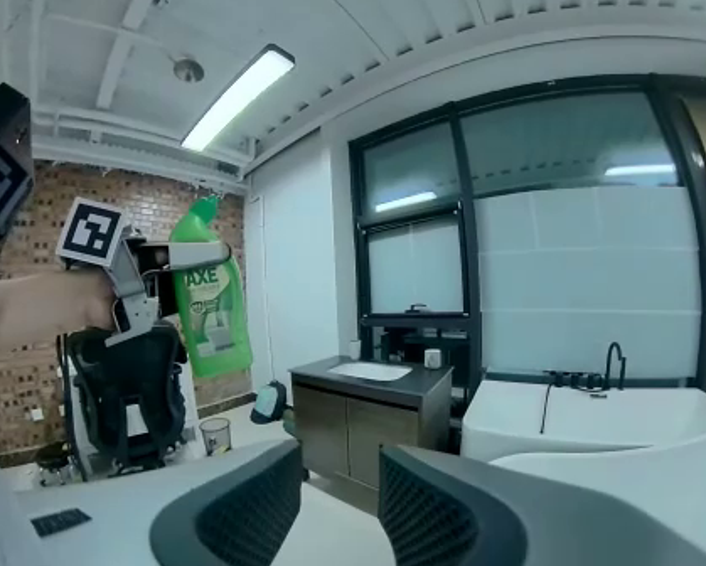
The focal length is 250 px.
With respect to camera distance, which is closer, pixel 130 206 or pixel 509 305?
pixel 509 305

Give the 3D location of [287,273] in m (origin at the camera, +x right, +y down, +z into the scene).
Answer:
(-0.588, -0.090, 2.267)

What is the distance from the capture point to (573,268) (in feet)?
4.324

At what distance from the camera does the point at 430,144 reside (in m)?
1.919

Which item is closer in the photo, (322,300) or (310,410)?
(310,410)

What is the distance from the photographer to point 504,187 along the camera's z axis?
159.3 centimetres

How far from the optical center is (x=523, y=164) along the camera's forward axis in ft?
4.990

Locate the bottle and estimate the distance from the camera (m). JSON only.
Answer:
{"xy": [208, 317], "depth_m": 0.278}

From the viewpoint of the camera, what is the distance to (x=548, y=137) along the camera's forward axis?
1.420m

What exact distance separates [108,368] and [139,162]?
1.902m

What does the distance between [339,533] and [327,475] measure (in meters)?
0.311

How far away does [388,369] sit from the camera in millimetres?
1273

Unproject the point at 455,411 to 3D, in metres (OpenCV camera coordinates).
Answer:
(0.782, 0.946, 1.692)

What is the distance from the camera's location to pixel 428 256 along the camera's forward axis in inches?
73.30

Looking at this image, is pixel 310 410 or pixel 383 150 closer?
pixel 310 410

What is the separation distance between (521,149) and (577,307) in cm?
110.4

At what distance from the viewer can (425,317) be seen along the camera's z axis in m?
1.798

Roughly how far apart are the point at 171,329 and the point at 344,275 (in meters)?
1.287
